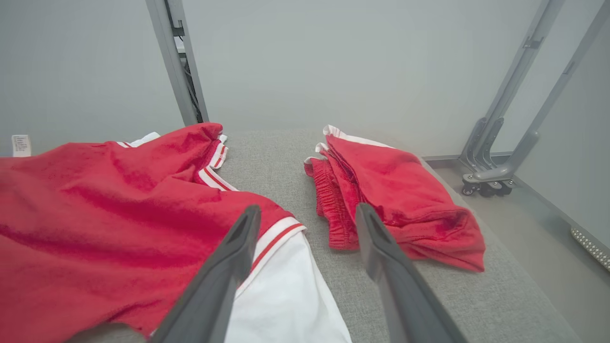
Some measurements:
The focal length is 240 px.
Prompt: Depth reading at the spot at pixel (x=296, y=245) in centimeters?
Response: 18.9 centimeters

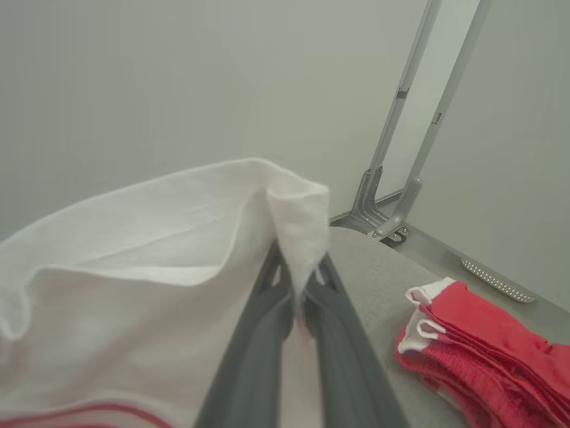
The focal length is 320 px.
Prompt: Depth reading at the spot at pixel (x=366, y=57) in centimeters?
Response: 76.6 centimeters

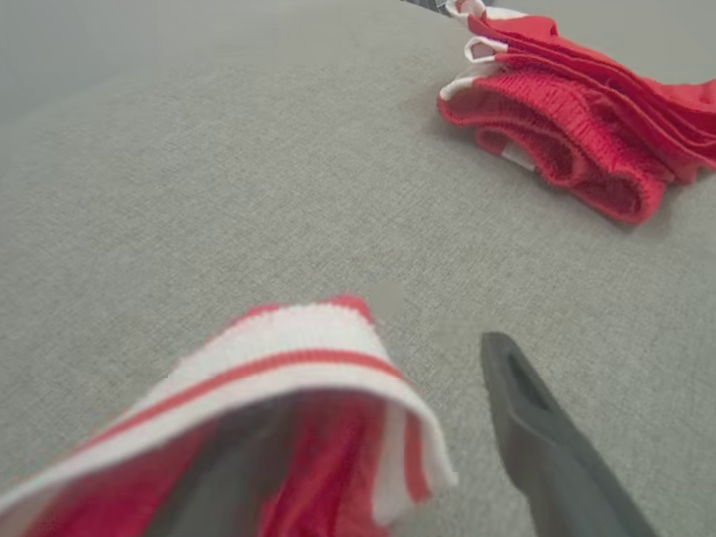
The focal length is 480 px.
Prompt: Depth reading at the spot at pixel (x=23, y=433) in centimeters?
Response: 14.6 centimeters

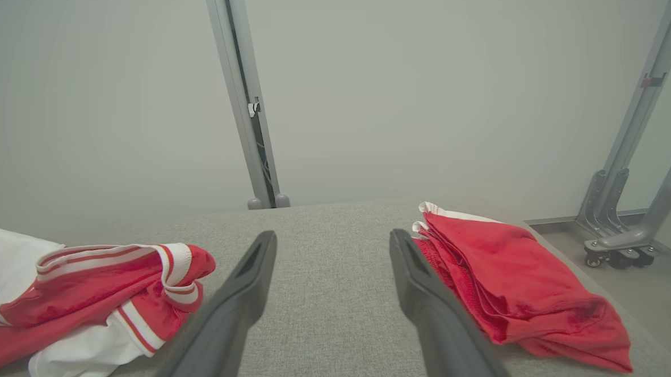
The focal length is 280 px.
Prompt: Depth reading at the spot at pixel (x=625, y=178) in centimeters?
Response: 80.4 centimeters

